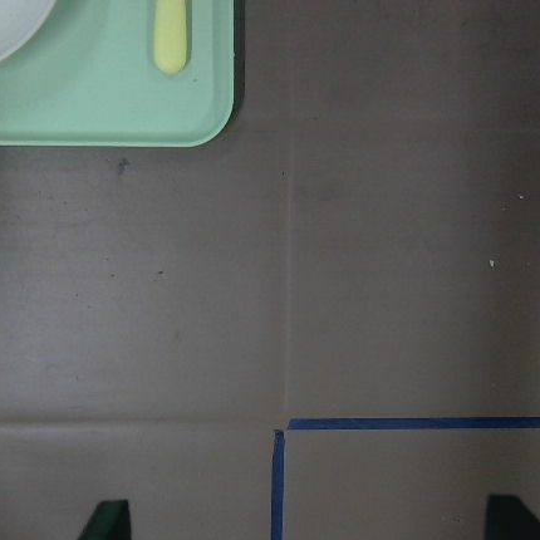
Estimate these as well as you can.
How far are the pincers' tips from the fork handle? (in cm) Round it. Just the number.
34

